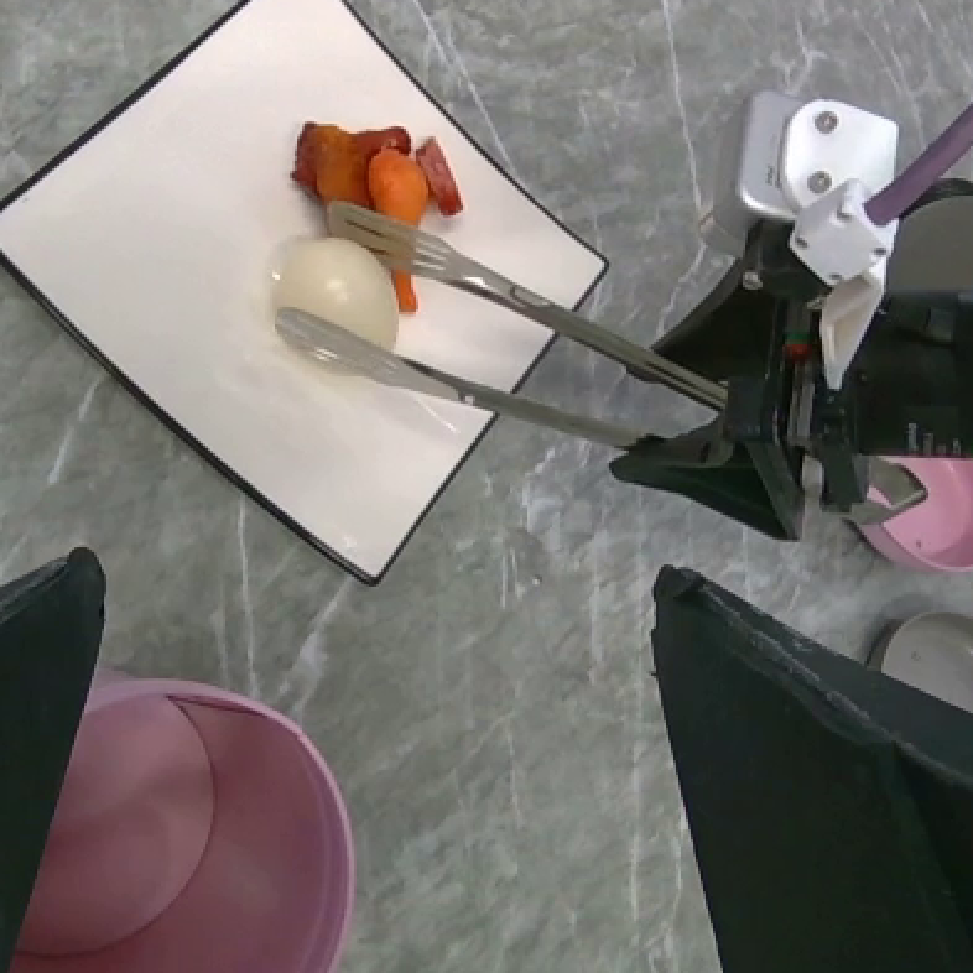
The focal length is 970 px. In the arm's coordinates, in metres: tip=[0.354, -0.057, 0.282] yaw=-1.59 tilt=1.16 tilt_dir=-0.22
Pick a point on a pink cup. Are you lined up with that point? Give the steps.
Pink cup: at (186, 919)
Going straight down, the gripper lands at: (110, 653)
Gap right in the picture: about 0.030 m
Gap up in the picture: about -0.095 m
Picture right, in the arm's axes = (cos(yaw), sin(yaw)) = (cos(-1.59), sin(-1.59)) = (-0.019, -1.000)
Picture up, in the arm's axes = (-sin(yaw), cos(yaw)) = (1.000, -0.019)
Move = gap right * picture right + gap up * picture up = 0.030 * (-0.019, -1.000) + (-0.095) * (1.000, -0.019) = (-0.096, -0.028) m
Goal = tip + move = (0.354, -0.057) + (-0.096, -0.028) = (0.258, -0.085) m
Length of the move = sqrt((-0.096)^2 + (-0.028)^2) = 0.100 m
Lined up (within 0.02 m)? 0.100 >= 0.02, so no
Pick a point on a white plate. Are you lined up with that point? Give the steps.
White plate: at (149, 229)
Going straight down, the gripper lands at: (110, 653)
Gap right in the picture: about -0.003 m
Gap up in the picture: about 0.176 m
Picture right, in the arm's axes = (cos(yaw), sin(yaw)) = (cos(-1.59), sin(-1.59)) = (-0.019, -1.000)
Picture up, in the arm's axes = (-sin(yaw), cos(yaw)) = (1.000, -0.019)
Move = gap right * picture right + gap up * picture up = -0.003 * (-0.019, -1.000) + 0.176 * (1.000, -0.019) = (0.176, 0.000) m
Goal = tip + move = (0.354, -0.057) + (0.176, 0.000) = (0.530, -0.057) m
Length of the move = sqrt(0.176^2 + 0.000^2) = 0.176 m
Lined up (within 0.02 m)? 0.176 >= 0.02, so no
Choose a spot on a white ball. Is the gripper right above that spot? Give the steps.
White ball: at (330, 278)
Going straight down, the gripper lands at: (110, 653)
Gap right in the picture: about 0.070 m
Gap up in the picture: about 0.157 m
Picture right, in the arm's axes = (cos(yaw), sin(yaw)) = (cos(-1.59), sin(-1.59)) = (-0.019, -1.000)
Picture up, in the arm's axes = (-sin(yaw), cos(yaw)) = (1.000, -0.019)
Move = gap right * picture right + gap up * picture up = 0.070 * (-0.019, -1.000) + 0.157 * (1.000, -0.019) = (0.156, -0.073) m
Goal = tip + move = (0.354, -0.057) + (0.156, -0.073) = (0.510, -0.130) m
Length of the move = sqrt(0.156^2 + (-0.073)^2) = 0.172 m
Lined up (within 0.02 m)? 0.172 >= 0.02, so no
